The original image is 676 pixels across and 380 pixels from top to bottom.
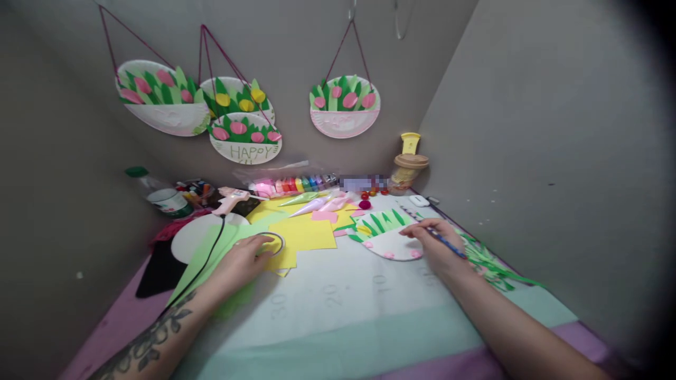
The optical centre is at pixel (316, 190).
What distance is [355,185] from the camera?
627 mm

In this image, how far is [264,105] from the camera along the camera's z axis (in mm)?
391

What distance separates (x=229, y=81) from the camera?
1.142 feet

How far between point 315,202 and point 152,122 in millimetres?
468

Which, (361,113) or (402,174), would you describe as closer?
(361,113)

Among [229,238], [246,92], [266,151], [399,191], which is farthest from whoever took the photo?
[399,191]

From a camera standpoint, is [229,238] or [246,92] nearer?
[246,92]

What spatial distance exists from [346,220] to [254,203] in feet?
0.93

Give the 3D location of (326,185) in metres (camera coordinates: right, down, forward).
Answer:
(0.034, -0.024, 0.579)

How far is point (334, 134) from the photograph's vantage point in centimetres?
46.7

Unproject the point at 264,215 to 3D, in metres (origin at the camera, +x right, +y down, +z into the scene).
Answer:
(-0.154, 0.100, 0.494)

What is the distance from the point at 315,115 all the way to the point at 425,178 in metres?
0.42

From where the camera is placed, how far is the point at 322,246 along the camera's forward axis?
39.8 centimetres

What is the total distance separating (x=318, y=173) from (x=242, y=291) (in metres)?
0.46

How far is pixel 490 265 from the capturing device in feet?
1.16

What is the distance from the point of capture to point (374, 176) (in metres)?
0.61

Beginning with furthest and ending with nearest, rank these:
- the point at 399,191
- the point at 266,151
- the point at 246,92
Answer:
1. the point at 399,191
2. the point at 266,151
3. the point at 246,92

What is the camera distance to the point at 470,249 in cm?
39.3

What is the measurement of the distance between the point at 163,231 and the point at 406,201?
69.3cm

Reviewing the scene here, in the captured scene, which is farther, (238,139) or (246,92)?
(238,139)

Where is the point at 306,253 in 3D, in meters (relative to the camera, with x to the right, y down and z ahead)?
(-0.022, 0.194, 0.384)

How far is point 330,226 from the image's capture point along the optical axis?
0.45 m

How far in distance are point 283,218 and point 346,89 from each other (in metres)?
0.46
